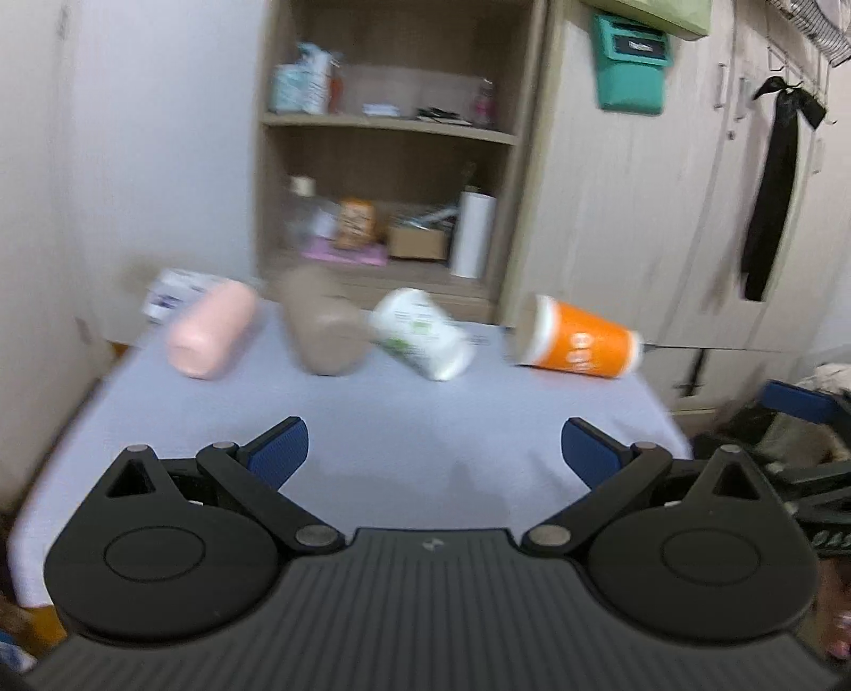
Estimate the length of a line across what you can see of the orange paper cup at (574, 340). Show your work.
Real size ≈ 7.0 cm
Endpoints: (569, 372), (581, 308)
Size in pixels = √((581 − 569)² + (372 − 308)²) = 65 px
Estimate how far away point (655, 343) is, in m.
0.808
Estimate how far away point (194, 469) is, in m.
0.082
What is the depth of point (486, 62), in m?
0.785
